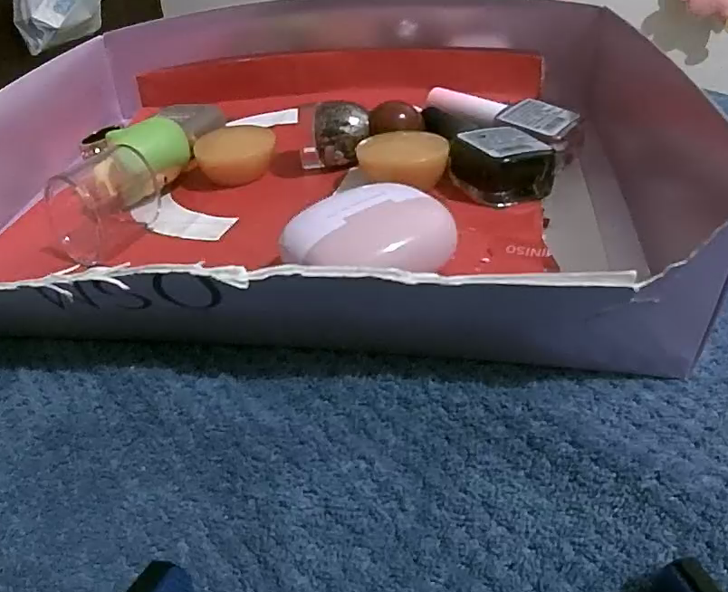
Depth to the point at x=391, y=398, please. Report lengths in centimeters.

14.2cm

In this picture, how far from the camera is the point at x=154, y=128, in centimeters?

23.2cm

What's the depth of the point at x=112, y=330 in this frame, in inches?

6.3in

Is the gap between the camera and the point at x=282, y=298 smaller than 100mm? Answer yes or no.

no

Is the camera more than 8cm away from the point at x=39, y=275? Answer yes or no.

yes

